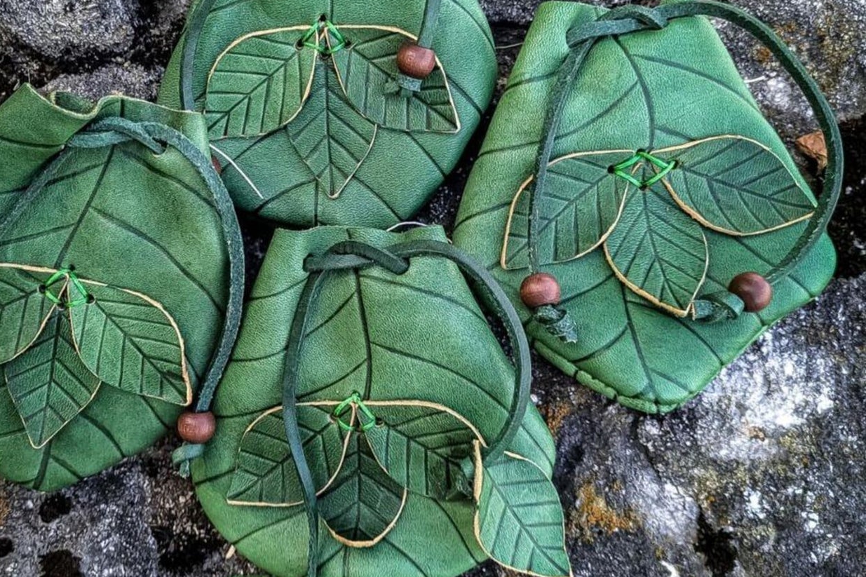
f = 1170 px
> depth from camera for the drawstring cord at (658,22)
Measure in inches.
14.6 in
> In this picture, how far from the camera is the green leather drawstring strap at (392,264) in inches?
14.1 in
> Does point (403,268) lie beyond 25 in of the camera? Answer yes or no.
no
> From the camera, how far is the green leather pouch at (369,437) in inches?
14.0 in
